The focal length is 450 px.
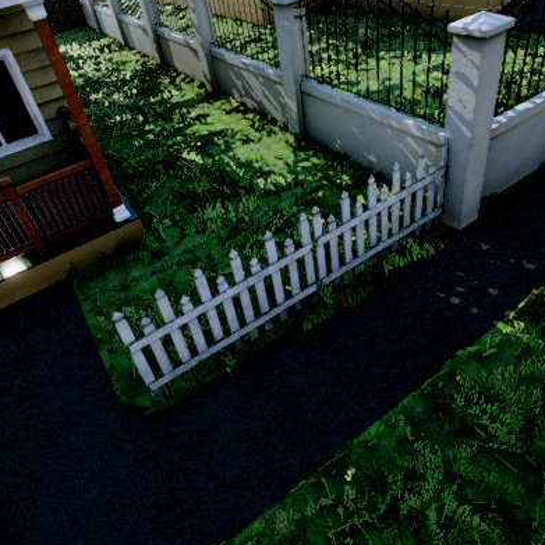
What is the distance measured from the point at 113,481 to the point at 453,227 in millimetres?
4596

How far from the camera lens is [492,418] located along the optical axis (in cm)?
399

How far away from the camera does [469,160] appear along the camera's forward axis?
16.1 ft

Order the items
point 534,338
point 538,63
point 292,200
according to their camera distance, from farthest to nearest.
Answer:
1. point 538,63
2. point 292,200
3. point 534,338

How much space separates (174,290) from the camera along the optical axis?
209 inches

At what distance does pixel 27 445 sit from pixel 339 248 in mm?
3847

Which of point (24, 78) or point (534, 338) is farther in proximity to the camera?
point (24, 78)

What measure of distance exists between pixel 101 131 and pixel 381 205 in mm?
6798

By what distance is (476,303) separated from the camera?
15.7 ft

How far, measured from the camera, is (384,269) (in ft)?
17.5

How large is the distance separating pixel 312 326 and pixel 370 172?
2.93 metres

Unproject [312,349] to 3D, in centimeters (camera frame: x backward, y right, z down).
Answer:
(-468, 40, 73)

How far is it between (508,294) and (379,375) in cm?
170

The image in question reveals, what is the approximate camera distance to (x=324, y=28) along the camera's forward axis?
1235 centimetres

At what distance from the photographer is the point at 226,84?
9.33 m

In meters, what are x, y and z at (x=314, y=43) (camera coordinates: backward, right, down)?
(-11.48, 1.16, -6.32)

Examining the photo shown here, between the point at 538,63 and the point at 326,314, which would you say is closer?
the point at 326,314

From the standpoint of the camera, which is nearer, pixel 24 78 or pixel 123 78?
pixel 24 78

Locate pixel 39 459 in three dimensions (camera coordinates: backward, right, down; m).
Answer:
(-4.25, -2.08, 1.62)

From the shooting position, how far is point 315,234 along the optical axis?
453 centimetres

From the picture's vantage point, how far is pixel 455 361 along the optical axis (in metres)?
4.38

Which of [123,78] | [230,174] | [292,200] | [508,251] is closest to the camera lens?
[508,251]

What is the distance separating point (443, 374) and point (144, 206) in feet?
15.6
